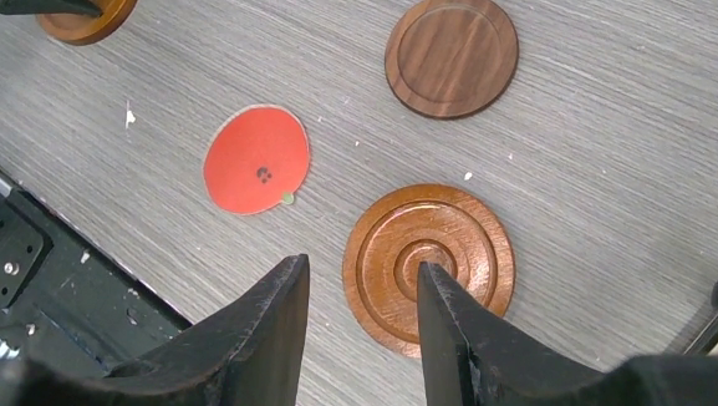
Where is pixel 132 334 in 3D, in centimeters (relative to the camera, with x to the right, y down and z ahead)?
(-17.1, 9.9, 40.5)

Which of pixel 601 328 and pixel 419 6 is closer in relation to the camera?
pixel 601 328

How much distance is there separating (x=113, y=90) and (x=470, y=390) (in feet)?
1.492

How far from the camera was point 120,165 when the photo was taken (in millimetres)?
436

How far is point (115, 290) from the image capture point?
0.416 meters

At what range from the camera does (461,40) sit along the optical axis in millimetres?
361

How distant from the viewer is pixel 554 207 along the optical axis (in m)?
0.330

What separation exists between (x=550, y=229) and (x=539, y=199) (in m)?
0.020

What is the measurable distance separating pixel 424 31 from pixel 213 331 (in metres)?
0.319

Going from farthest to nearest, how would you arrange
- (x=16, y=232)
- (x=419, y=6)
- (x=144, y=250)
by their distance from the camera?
1. (x=16, y=232)
2. (x=144, y=250)
3. (x=419, y=6)

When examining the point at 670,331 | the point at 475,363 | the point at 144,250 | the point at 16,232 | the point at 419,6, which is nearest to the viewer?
the point at 475,363

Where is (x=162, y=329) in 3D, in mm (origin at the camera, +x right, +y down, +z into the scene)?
(-146, 94, 399)

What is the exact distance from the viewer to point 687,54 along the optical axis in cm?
32.2

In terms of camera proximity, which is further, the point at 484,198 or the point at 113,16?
the point at 113,16

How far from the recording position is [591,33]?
0.341m

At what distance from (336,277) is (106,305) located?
0.622 ft

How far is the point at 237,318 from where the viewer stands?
0.098 metres

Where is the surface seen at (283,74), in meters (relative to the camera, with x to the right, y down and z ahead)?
(-0.057, -0.096, 0.404)

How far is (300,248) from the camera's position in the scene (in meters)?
0.377

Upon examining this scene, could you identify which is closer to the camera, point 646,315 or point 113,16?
point 646,315

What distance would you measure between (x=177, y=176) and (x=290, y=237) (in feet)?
0.358

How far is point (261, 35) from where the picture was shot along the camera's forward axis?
0.416 metres

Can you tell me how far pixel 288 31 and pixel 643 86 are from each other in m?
0.250
